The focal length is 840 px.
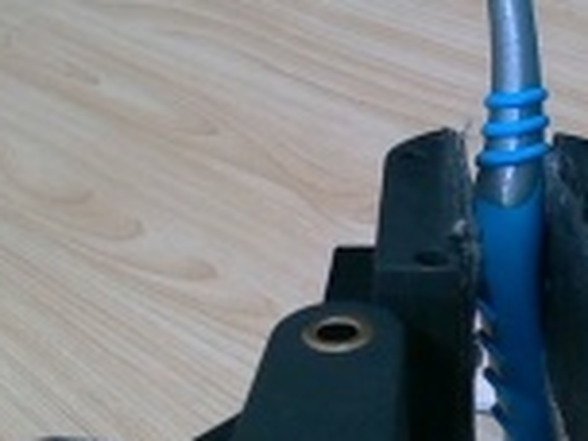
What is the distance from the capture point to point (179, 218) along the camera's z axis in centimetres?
38.3

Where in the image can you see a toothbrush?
[500, 83]

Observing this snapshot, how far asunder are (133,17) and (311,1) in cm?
11.3

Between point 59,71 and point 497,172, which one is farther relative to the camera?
point 59,71

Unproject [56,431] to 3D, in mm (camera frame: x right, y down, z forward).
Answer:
(-84, 76, 326)

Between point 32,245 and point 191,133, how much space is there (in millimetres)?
87

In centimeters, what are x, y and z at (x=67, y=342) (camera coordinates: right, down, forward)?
(-8.7, 4.8, 35.4)

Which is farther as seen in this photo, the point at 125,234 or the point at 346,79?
the point at 346,79

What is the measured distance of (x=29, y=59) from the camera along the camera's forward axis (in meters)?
0.516

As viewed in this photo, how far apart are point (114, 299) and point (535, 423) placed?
0.937 feet

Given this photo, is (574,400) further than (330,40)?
No

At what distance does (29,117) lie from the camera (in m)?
0.475

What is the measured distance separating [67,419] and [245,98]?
0.177 m

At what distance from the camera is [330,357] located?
0.231 feet

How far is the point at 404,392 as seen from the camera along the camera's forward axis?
0.220 ft

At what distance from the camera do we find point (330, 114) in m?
0.401

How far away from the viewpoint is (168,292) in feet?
1.164

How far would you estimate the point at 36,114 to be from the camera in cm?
47.5
